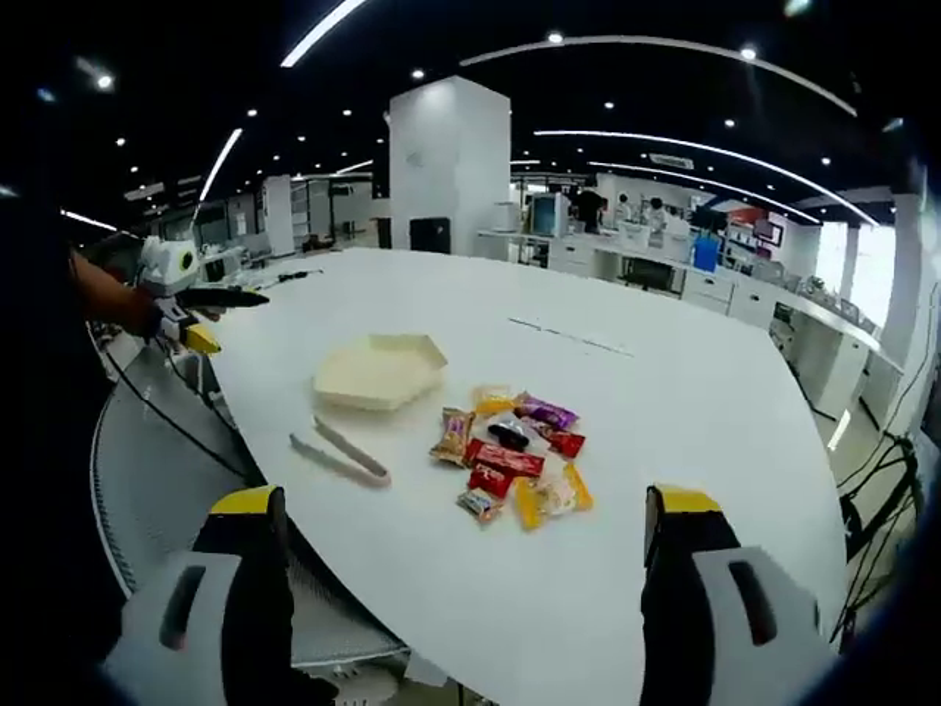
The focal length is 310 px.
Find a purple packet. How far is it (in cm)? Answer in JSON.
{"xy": [534, 408], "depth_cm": 38.5}
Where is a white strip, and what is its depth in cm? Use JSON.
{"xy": [649, 169], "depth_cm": 476.6}
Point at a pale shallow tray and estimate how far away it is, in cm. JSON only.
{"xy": [377, 374], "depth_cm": 47.9}
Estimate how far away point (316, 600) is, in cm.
16.6
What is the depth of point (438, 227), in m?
2.91
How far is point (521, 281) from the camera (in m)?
1.02
